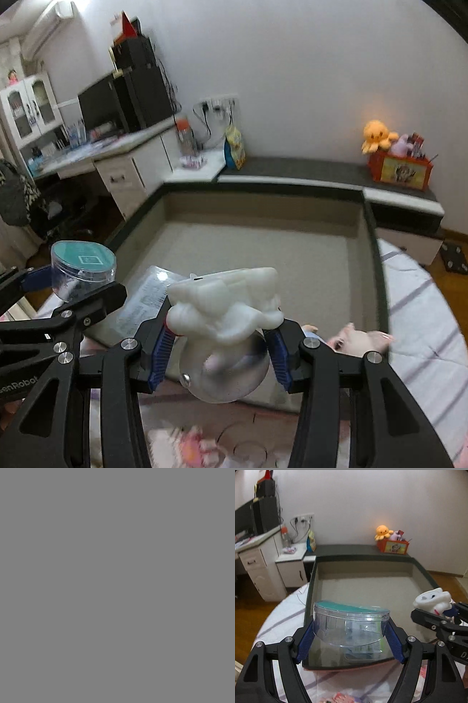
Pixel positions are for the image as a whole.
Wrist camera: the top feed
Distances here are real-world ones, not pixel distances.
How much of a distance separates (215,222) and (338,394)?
0.266 metres

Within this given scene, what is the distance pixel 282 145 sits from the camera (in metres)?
1.178

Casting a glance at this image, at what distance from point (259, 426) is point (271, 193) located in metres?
0.244

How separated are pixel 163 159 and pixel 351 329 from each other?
1198mm

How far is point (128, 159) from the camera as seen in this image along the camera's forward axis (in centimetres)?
91.7

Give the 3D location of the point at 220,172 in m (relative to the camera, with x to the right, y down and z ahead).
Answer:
(-0.071, -0.328, 1.157)

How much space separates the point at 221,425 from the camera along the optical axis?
11.8 cm

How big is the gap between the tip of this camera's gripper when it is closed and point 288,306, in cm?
8.9

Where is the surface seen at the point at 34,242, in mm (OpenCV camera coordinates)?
(-2084, 56, 1627)

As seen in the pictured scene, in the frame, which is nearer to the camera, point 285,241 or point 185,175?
point 285,241

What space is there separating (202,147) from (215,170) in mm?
330

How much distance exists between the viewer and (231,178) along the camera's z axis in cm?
109.1

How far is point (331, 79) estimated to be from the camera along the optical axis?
82.7 centimetres

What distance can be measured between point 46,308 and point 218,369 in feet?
0.993

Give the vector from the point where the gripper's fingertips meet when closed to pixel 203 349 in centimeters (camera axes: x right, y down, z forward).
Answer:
(-0.4, 0.2, -4.7)

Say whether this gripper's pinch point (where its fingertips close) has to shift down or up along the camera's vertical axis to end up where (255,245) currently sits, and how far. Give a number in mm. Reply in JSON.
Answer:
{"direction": "up", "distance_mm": 30}

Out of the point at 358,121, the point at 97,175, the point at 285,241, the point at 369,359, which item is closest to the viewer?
the point at 369,359

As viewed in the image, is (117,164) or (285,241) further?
(117,164)

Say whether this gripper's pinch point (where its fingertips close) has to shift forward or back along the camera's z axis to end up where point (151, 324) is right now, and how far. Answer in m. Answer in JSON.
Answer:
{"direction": "back", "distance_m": 0.042}

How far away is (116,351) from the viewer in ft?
0.213

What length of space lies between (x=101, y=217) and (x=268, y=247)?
6.769ft

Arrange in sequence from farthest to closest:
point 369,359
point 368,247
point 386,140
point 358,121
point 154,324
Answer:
point 358,121, point 386,140, point 368,247, point 154,324, point 369,359

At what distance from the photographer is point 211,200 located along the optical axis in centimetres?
29.5

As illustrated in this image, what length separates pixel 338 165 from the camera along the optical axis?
106.6 centimetres

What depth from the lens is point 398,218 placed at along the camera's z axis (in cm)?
80.8

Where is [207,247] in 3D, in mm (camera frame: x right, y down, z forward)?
(-32, 16, 267)

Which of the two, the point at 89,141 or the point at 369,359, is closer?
the point at 369,359
